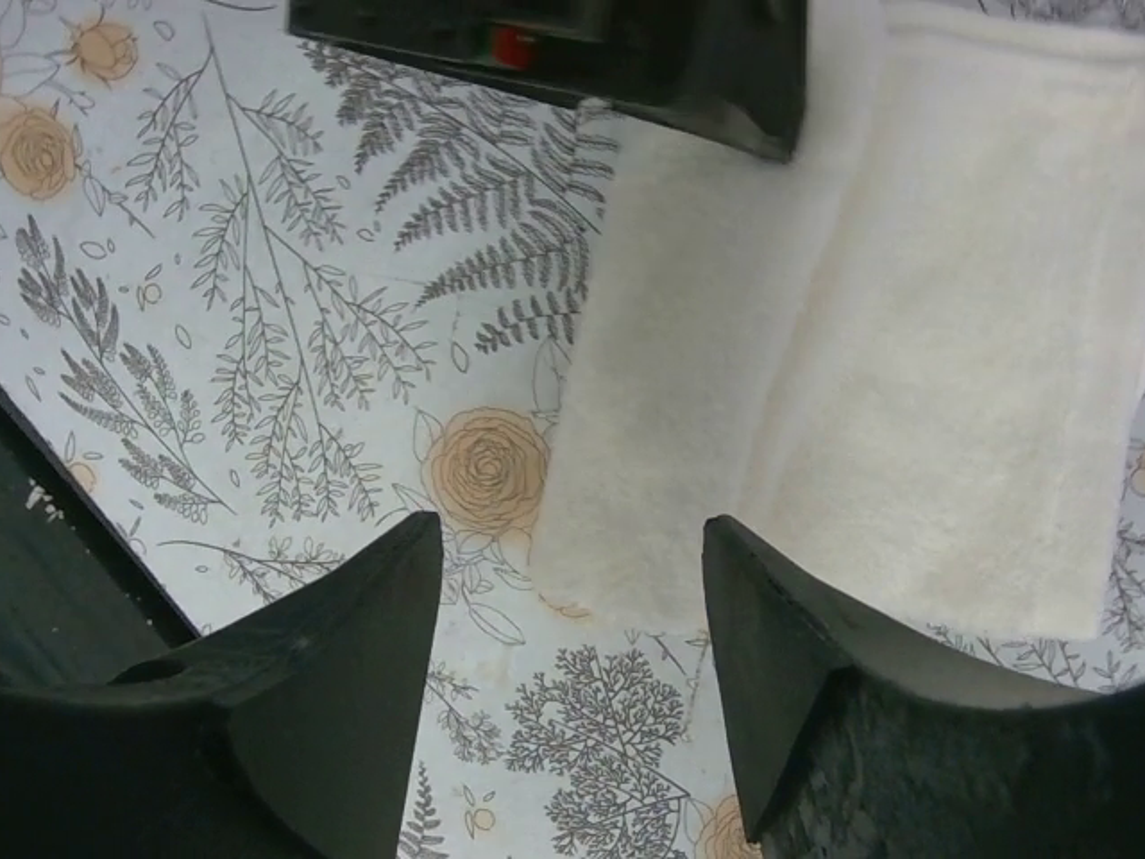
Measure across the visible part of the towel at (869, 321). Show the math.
True size ≈ 15.7 cm
Endpoints: (594, 260), (1144, 383)
Size in the image = √((1144 − 594)² + (383 − 260)²) = 564 px
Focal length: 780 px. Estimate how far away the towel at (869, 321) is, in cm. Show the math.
Depth = focal length × true size ÷ size in the image = 780 × 15.7 ÷ 564 = 21.7 cm
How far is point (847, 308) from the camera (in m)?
0.220
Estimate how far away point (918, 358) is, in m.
0.220
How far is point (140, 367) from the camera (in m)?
0.247
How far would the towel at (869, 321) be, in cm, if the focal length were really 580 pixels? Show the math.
Depth = focal length × true size ÷ size in the image = 580 × 15.7 ÷ 564 = 16.1 cm
